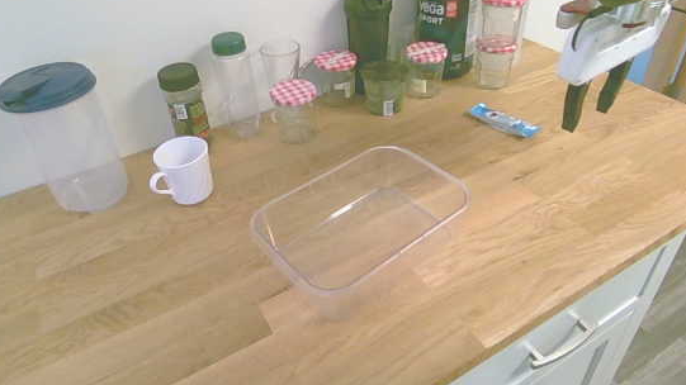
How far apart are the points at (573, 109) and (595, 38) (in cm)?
12.6
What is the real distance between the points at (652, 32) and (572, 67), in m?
0.166
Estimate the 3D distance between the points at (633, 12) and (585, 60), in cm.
7.9
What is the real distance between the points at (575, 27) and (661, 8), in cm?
11.4
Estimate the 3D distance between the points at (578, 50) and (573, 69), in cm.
2.5
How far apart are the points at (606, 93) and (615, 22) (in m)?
0.164
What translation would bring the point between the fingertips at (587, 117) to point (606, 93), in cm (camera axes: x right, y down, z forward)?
3.0, -3.7, 0.2
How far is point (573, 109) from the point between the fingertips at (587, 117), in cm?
6.5
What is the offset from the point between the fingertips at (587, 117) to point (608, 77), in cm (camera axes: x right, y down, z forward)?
2.6, -5.9, -0.9
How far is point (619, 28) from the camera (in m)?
0.638
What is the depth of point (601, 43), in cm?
63.7
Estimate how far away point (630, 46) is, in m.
0.683
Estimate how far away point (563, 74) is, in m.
0.653
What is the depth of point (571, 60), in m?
0.638
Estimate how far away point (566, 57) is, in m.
0.643
